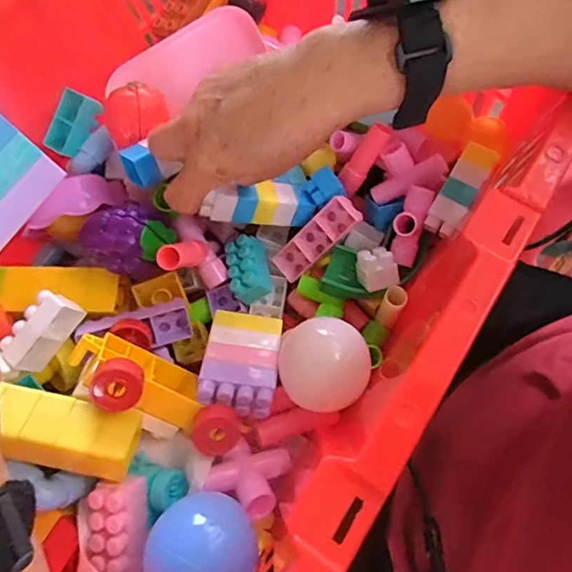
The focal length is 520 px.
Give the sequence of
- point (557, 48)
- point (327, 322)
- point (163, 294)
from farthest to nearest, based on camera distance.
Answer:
point (163, 294) > point (327, 322) > point (557, 48)

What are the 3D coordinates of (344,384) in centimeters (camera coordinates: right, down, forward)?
(3.7, 6.0, 33.0)

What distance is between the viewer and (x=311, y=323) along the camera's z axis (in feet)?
1.112

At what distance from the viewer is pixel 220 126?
11.00 inches

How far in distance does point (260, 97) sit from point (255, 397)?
0.574ft

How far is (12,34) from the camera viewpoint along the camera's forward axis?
0.335 m

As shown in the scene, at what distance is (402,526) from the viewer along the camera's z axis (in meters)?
0.401

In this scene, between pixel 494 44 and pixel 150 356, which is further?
pixel 150 356

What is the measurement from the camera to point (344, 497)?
8.88 inches

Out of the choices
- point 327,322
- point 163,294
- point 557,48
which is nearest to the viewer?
point 557,48

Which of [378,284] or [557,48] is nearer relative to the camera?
[557,48]

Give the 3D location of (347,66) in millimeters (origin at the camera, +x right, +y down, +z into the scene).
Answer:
(31, -111, 254)

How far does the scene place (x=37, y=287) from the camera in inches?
14.31

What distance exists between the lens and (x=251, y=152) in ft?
0.926

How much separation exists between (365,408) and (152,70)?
0.282 metres

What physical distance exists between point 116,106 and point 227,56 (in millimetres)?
88

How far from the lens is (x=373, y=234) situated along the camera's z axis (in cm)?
39.4

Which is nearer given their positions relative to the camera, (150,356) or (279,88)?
(279,88)

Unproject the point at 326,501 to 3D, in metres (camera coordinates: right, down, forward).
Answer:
(0.017, 0.089, 0.226)

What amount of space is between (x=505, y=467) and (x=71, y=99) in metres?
0.390

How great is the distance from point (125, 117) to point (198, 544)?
0.265m

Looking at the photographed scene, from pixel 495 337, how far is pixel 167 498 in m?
0.283

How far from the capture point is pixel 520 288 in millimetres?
449
